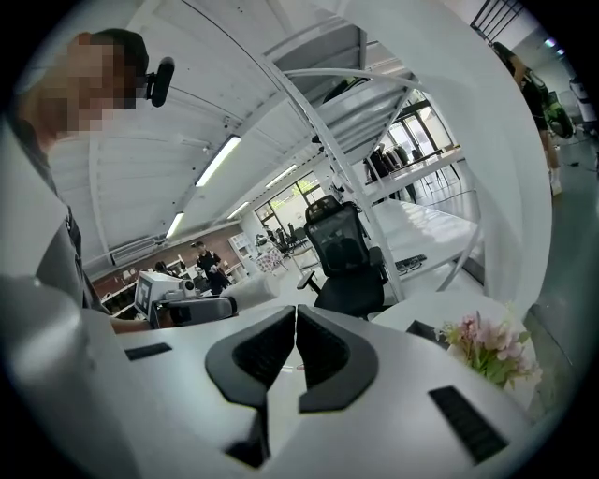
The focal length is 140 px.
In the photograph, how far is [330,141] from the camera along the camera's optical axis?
1.471ft

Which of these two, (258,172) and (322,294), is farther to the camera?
(258,172)

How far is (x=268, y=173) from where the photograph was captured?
3.82m

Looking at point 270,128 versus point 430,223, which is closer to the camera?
point 430,223

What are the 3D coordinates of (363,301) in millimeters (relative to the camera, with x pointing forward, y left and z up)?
(793, -398, -407)

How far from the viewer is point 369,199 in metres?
0.48

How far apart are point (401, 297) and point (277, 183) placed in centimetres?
429.0

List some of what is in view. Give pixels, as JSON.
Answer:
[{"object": "flowers", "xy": [493, 347]}]

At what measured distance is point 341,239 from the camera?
1.18 metres

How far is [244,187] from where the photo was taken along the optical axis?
4.08 meters

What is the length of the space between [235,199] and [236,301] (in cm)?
459.9

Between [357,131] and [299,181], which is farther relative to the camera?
[299,181]

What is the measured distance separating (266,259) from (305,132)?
10.896ft

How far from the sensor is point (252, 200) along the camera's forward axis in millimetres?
4294

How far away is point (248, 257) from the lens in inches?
164.71

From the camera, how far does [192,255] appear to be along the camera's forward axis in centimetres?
383.8

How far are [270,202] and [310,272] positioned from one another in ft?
11.54

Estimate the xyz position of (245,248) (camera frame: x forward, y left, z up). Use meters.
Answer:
(4.210, 1.674, -0.366)
